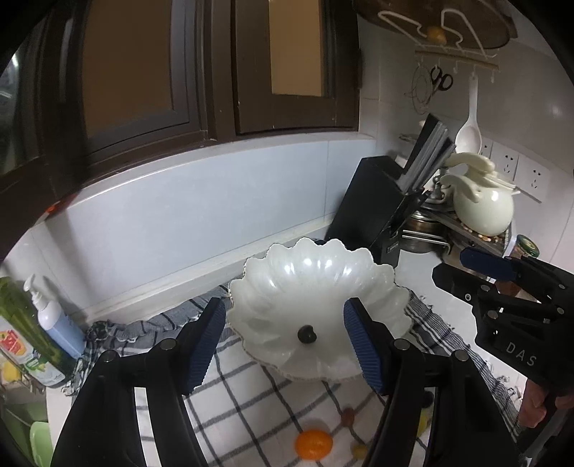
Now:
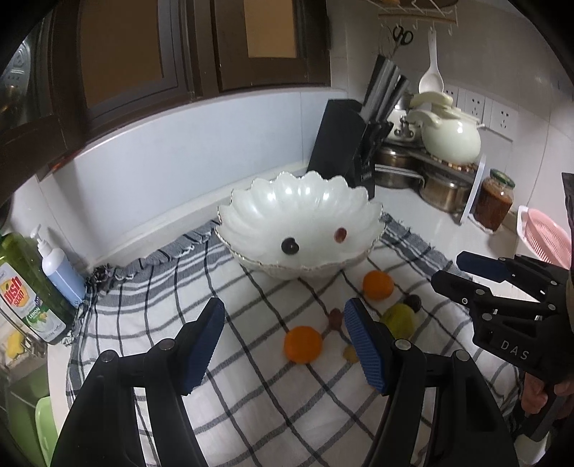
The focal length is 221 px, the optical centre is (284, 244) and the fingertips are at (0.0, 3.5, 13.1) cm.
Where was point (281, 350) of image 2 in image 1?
[291, 444]
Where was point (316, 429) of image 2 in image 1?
out of view
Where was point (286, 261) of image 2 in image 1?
[301, 352]
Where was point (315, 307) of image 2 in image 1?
[329, 403]
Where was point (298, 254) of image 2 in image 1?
[315, 344]
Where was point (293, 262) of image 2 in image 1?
[309, 354]
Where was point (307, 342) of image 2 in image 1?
[319, 447]
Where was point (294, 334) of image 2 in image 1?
[307, 439]
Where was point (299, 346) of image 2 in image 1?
[310, 449]
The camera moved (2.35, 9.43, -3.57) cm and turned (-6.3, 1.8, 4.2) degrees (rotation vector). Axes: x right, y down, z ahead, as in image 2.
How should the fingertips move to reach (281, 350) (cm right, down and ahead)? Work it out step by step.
Same point in image 1: (291, 444)
Lens distortion: too large to triangulate
Estimated depth: about 25.1 cm
Right of the camera: about -0.3 cm
Down from the camera: about 13.1 cm
From the fingertips = (right, down, depth) - fingertips = (-0.3, 13.1, 25.1) - (0.0, 3.5, 13.1) = (-0.3, 9.6, 12.0) cm
Between the fingers? no
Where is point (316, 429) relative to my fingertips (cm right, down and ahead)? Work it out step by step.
Same point in image 1: out of view, so can't triangulate
Estimated depth: about 17.2 cm
Right of the camera: about 3.5 cm
Down from the camera: about 19.7 cm
From the fingertips = (right, down, depth) - fingertips = (3.5, 19.7, 17.2) - (0.0, 3.5, 13.1) = (3.5, 16.2, 4.1) cm
Between the fingers? no
